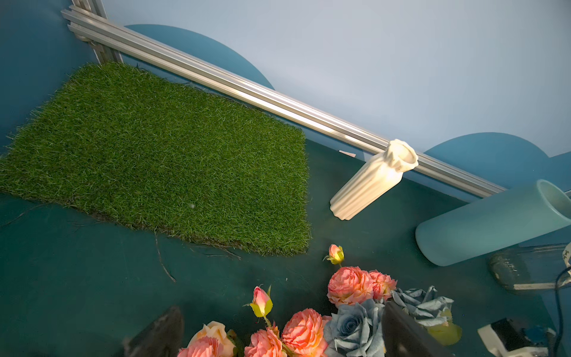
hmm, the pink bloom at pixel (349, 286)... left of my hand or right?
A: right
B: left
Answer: A
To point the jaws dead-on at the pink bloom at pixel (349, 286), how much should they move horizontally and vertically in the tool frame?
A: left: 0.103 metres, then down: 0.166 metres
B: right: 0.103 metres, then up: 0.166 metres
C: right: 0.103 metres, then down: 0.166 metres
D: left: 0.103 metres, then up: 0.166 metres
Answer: C
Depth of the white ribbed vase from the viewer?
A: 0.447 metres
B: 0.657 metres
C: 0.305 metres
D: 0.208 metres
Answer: C
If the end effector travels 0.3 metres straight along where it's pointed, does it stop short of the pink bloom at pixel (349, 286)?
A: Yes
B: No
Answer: B
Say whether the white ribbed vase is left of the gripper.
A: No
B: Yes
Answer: A
